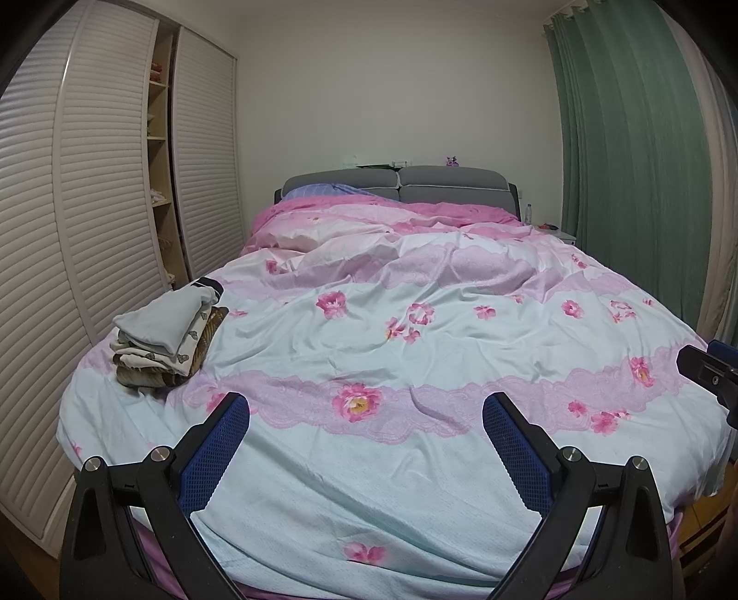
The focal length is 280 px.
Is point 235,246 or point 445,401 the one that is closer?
point 445,401

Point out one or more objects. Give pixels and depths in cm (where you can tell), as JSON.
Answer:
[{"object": "bed", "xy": [415, 485], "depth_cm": 25.9}, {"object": "wardrobe", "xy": [92, 207]}]

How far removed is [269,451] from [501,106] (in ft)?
8.988

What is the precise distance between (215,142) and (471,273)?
219.1cm

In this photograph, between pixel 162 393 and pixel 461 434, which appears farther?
pixel 162 393

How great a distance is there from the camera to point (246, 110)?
1905 mm

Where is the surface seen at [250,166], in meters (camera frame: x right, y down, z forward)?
(-1.033, -1.328, 2.164)

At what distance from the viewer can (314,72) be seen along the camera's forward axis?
1.761 m

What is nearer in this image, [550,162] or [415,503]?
[415,503]

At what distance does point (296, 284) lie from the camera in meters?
0.732

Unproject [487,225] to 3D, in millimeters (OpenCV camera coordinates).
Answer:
(601, -434, 1252)

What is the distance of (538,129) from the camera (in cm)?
175.3

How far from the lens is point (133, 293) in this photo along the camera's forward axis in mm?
1115

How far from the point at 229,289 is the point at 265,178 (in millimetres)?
1936

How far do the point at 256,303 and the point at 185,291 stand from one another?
194 millimetres

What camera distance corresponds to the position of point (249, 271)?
0.820 m

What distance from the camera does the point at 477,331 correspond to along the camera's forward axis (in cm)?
50.4

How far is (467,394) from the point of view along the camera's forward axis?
39.1 cm
